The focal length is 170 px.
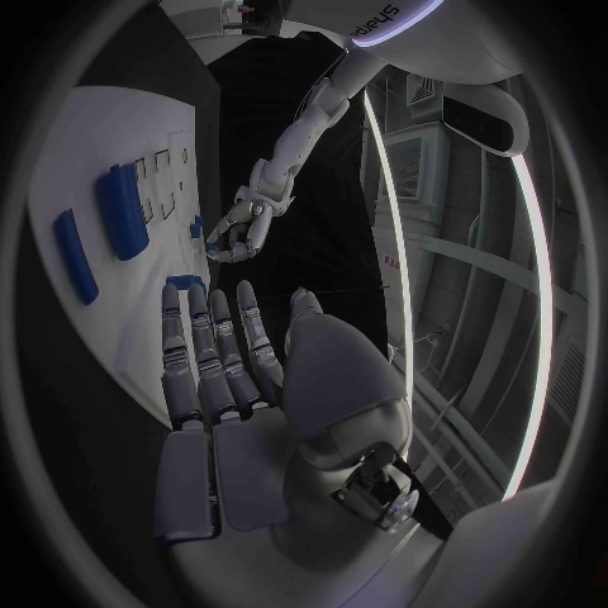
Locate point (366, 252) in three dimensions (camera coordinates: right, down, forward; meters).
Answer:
(0.450, -0.271, 1.066)

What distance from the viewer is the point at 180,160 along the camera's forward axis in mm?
203

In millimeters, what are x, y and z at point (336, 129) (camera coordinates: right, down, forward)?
(285, -1064, 1031)

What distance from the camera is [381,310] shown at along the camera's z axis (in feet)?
3.45

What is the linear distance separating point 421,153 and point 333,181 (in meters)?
1.79

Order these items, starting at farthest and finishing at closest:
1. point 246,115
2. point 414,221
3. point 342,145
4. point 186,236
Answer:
point 414,221
point 342,145
point 246,115
point 186,236

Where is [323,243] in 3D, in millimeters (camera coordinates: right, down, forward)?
(145, -280, 972)

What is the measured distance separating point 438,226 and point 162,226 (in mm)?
2804

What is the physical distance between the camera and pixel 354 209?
1.08 metres

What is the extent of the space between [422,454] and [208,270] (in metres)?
3.05

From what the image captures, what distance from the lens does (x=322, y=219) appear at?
3.222 ft

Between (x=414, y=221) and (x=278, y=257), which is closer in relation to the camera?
(x=278, y=257)

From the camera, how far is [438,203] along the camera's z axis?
1691 mm

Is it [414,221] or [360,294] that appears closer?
[360,294]

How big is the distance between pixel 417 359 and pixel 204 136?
9.810 ft

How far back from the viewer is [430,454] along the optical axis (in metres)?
1.64

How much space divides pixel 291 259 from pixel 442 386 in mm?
2552

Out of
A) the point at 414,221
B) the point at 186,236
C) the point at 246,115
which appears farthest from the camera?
the point at 414,221

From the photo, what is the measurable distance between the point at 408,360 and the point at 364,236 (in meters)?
0.99

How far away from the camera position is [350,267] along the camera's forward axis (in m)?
1.01

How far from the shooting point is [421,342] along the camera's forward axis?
7.115 ft

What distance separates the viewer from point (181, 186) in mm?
228

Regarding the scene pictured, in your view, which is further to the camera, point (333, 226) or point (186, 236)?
point (333, 226)
